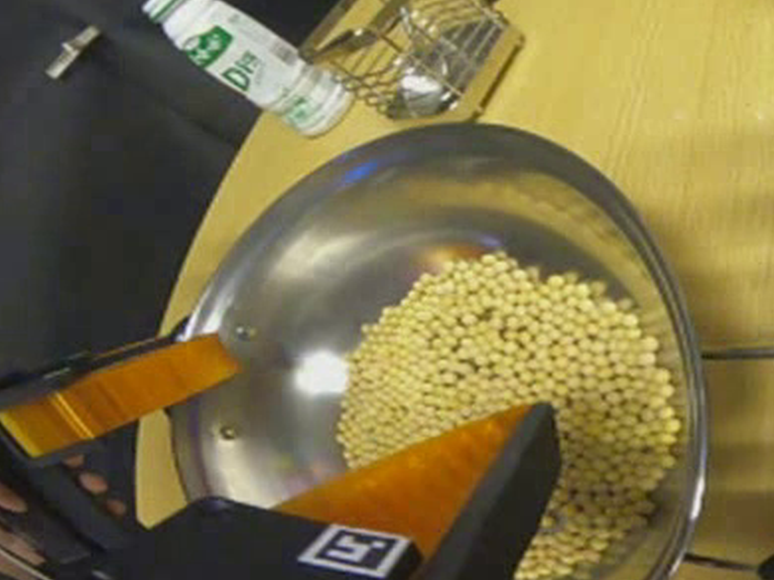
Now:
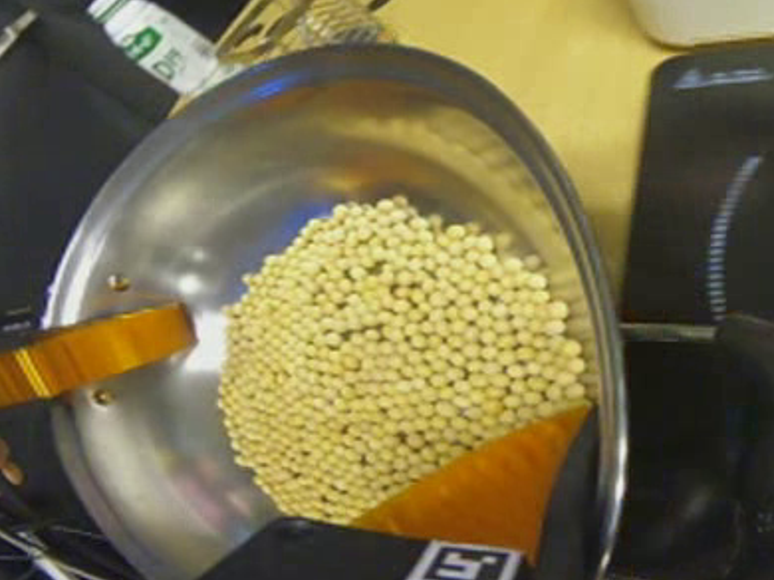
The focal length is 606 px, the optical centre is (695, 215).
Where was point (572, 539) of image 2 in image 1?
on the gripper
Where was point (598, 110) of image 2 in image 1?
out of view
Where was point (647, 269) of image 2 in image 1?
out of view
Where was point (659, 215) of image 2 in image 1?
out of view
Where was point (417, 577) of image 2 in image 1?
on the gripper
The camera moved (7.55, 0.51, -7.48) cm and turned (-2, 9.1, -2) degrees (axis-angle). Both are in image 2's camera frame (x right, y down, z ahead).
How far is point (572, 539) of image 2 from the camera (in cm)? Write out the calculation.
Match in image 1: it moves with the camera, so can't triangulate
Depth ≈ 8.3 cm
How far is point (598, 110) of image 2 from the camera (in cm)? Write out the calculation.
Match in image 1: out of view, so can't triangulate
Depth ≈ 32.2 cm
